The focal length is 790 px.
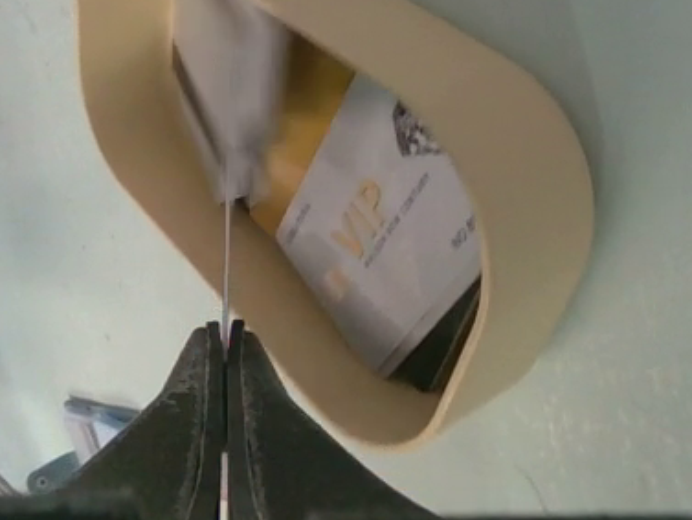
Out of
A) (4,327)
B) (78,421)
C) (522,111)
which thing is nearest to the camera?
(522,111)

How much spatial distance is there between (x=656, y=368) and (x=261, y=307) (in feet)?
0.349

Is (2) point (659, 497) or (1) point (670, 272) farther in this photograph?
(2) point (659, 497)

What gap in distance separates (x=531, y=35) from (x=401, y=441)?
10.1cm

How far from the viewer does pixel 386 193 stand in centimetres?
20.7

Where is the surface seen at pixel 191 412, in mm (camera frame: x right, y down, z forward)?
(-20, 19, 98)

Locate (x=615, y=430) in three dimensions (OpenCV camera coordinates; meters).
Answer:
(0.065, 0.042, 0.206)

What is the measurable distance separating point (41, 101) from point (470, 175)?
0.361 m

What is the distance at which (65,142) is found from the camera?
43.4 centimetres

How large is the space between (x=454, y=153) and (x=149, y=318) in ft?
0.958

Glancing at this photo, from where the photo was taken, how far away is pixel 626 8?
171 millimetres

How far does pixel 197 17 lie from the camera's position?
0.826ft

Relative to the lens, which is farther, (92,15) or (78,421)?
(78,421)

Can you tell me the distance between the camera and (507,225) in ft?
0.527

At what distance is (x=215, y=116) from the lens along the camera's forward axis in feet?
0.819

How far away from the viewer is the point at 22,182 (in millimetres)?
517

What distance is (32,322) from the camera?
0.607m

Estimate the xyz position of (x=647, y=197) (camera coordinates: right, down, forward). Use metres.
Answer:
(0.064, -0.014, 0.181)

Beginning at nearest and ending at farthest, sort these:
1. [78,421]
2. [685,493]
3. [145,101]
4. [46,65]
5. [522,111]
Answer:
[522,111], [685,493], [145,101], [46,65], [78,421]

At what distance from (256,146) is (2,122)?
35.6cm

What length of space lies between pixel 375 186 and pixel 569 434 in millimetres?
83

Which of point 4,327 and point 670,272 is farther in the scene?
point 4,327

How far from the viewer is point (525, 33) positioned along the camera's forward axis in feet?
0.624
